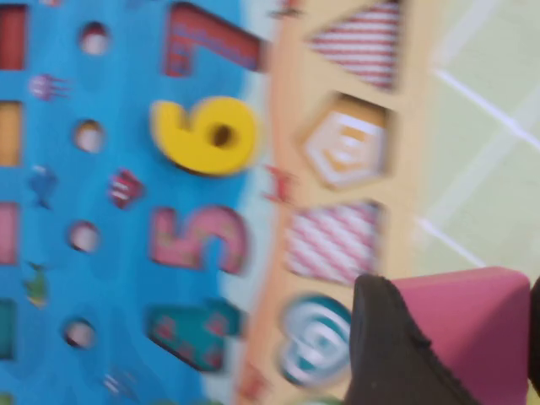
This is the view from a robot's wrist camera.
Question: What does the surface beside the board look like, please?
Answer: Pale green with whitish lines

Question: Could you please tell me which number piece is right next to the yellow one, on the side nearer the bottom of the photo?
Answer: The pink number five

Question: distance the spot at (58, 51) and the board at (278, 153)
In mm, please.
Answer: 96 millimeters

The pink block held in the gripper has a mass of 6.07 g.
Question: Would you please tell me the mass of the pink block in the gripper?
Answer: The pink block has a mass of 6.07 g.

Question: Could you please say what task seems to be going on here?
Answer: Placing a puzzle piece

